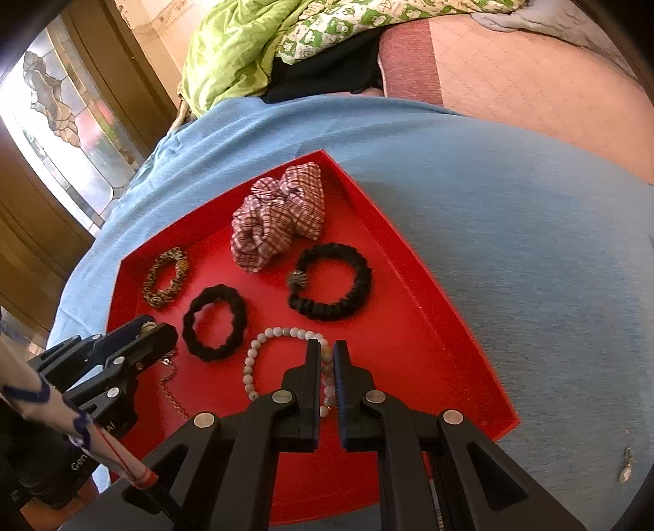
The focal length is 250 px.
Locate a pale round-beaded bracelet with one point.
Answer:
(262,347)

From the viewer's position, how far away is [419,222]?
0.175 m

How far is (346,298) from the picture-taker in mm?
147

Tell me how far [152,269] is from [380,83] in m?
0.477

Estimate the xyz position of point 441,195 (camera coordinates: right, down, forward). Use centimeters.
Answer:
(9.9, -7.2, 18.4)

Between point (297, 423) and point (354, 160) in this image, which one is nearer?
point (297, 423)

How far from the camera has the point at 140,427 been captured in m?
0.133

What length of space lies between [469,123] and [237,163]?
319 millimetres

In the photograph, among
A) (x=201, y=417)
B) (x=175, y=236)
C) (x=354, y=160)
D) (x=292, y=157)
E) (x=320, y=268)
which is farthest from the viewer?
(x=292, y=157)

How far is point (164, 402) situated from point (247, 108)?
485 mm

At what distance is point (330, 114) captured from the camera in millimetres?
312

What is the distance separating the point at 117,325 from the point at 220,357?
12.0cm

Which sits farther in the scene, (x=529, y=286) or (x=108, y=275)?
(x=108, y=275)

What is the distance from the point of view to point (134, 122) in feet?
1.960

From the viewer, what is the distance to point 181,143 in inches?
16.84

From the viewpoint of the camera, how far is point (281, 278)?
0.571 ft

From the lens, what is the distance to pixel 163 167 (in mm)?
366

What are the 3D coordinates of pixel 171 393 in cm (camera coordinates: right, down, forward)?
(-11.1, 8.2, 14.5)
